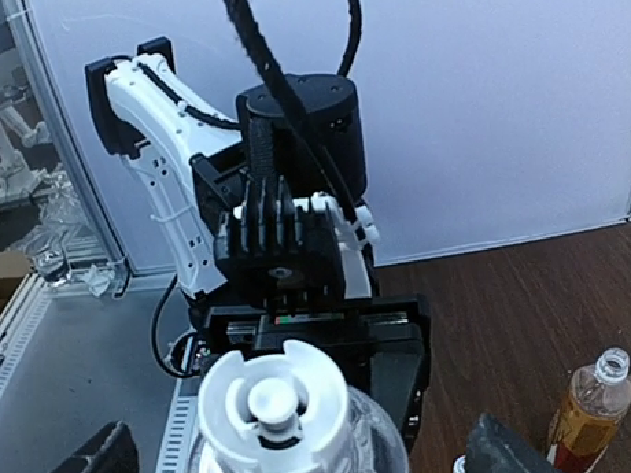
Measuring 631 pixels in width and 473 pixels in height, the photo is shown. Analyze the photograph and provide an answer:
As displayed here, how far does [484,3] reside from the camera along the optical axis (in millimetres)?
577

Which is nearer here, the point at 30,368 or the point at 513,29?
the point at 513,29

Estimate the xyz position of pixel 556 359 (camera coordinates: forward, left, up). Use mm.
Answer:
(558, -324, -170)

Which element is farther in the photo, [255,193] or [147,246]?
[147,246]

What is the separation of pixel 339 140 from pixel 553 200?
0.699 m

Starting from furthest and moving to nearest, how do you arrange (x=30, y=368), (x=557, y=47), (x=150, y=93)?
(x=30, y=368) → (x=557, y=47) → (x=150, y=93)

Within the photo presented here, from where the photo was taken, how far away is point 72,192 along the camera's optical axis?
3.196 feet

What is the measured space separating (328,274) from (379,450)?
0.058 meters

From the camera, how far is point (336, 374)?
0.305 feet

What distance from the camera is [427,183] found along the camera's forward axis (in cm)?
74.5

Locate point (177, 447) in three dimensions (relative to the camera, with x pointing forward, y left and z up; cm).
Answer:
(54.6, 17.5, -27.7)

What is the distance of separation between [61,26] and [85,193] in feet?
0.955

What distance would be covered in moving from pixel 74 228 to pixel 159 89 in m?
0.785

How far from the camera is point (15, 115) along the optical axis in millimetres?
1099

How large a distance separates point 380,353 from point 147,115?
29.4cm

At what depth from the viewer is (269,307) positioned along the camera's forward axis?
0.178 m

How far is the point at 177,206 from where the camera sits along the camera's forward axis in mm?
507

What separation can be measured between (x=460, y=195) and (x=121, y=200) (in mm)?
580

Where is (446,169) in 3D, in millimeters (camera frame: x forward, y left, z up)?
(732, -213, 107)

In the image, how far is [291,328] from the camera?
7.44 inches

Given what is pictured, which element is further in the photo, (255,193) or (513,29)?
(513,29)

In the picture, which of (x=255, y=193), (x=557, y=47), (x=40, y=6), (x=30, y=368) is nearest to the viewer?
(x=255, y=193)

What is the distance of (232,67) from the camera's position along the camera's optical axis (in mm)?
627
